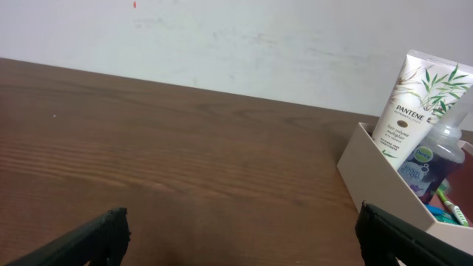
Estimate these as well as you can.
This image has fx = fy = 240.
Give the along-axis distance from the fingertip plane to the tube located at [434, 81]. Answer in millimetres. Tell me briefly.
Roughly 210 millimetres ahead of the tips.
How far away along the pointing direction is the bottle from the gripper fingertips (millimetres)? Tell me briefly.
213 millimetres.
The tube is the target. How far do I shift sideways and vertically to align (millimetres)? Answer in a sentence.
Move 232 millimetres to the right and 4 millimetres up to align with the tube.
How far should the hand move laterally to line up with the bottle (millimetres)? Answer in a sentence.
That's 278 millimetres to the right.
